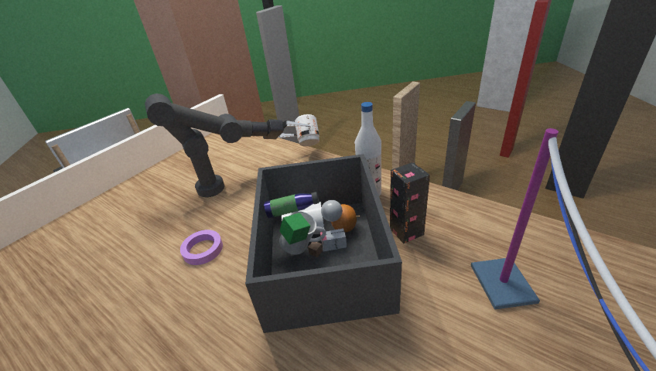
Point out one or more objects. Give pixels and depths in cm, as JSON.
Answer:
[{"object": "box", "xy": [408, 202], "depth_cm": 84.5}, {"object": "block", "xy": [295, 228], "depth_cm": 76.4}, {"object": "bottle", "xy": [290, 204], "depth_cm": 85.9}]

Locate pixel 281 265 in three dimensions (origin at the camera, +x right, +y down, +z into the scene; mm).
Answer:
(-119, 207, 902)

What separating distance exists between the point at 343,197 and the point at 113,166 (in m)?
0.86

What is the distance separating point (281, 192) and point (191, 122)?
34.4 cm

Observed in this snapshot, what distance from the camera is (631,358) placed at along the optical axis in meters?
0.47

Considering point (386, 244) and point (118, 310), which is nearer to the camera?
point (386, 244)

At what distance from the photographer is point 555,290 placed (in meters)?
0.77

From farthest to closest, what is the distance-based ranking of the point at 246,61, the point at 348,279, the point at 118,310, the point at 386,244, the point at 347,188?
the point at 246,61 > the point at 347,188 > the point at 118,310 > the point at 386,244 > the point at 348,279

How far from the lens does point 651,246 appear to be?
6.188 feet

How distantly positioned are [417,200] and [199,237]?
616mm

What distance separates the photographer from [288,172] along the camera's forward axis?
0.98 m

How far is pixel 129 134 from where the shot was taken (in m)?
1.97

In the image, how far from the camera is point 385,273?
679 mm

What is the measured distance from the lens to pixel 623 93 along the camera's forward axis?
1827 millimetres

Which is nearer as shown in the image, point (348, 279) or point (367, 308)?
point (348, 279)

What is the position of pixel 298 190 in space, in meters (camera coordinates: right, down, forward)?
(-0.087, 0.015, 1.021)

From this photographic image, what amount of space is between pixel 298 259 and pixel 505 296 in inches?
19.29

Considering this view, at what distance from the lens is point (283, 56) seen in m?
2.29
